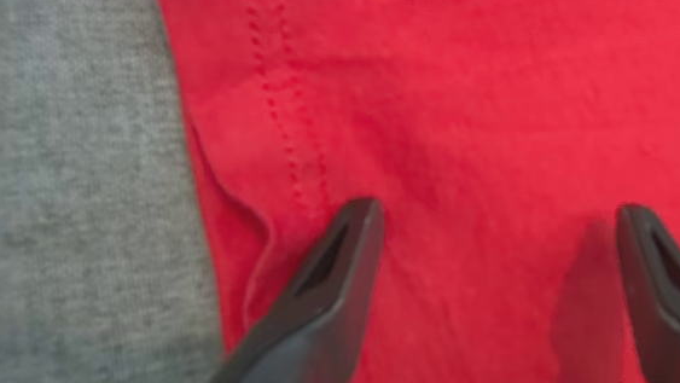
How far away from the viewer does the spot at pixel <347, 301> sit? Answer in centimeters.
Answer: 8.2 cm
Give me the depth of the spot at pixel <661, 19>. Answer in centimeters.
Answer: 12.0 cm
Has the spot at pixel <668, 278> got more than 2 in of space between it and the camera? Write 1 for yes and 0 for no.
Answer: 1
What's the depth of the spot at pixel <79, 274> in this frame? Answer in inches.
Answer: 3.4 in
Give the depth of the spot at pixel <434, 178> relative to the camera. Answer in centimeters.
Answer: 10.0 cm
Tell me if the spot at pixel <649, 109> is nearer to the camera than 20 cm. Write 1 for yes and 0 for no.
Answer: 1
